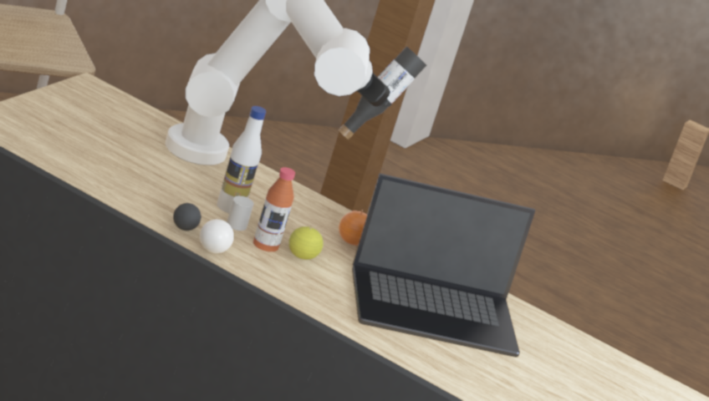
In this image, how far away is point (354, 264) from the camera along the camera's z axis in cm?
402.9

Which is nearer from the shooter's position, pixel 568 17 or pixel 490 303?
pixel 490 303

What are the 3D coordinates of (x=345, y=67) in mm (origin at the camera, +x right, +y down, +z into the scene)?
(-18, -267, 3967)

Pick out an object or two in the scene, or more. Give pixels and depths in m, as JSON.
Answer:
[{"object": "ball", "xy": [216, 236], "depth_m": 3.891}]

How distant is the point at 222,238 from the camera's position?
153.32 inches

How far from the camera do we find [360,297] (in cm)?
391.2

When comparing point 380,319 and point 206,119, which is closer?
point 380,319

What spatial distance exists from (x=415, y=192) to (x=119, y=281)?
0.671 meters

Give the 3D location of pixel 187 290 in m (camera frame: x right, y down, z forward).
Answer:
(-0.301, 0.162, 3.571)

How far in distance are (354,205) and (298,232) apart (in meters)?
1.884

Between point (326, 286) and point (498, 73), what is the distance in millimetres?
3314

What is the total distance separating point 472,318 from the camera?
13.015 ft

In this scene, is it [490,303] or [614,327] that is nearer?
[490,303]

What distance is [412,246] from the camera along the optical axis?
4026 millimetres

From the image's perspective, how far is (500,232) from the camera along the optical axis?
403.2cm

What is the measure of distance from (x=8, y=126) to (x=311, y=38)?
2.225 ft

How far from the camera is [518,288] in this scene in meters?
6.300

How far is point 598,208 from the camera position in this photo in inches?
277.14
